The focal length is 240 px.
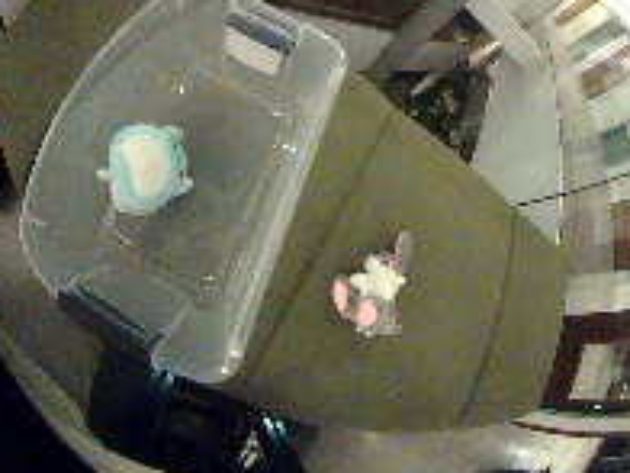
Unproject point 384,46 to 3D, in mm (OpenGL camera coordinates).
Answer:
(1380, 4113, -4031)

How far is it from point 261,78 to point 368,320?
1.485 ft

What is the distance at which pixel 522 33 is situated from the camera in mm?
2149

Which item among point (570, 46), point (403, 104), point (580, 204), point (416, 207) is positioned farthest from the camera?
point (403, 104)

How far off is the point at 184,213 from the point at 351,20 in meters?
4.837

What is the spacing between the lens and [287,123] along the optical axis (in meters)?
0.451

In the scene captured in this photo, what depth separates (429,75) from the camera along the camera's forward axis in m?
4.909

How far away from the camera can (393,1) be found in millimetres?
3067

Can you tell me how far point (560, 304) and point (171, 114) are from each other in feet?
4.734

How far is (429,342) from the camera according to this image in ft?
1.731

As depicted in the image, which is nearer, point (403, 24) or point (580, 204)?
point (580, 204)

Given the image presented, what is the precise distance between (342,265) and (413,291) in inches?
6.70

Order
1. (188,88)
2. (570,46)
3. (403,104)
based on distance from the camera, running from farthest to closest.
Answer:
(403,104), (570,46), (188,88)

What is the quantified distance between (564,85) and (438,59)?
3562mm

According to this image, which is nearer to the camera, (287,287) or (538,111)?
(287,287)

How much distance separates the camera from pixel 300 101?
1.365ft

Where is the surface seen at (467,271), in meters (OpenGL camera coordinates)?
(0.381, -0.120, -0.572)

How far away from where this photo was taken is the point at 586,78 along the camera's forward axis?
151.4 cm

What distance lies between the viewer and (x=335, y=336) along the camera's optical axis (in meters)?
0.474

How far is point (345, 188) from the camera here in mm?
489

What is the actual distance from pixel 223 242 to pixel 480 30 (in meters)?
7.037

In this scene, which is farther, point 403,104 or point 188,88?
point 403,104

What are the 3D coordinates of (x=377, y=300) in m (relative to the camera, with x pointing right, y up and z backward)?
(0.090, -0.102, -0.379)
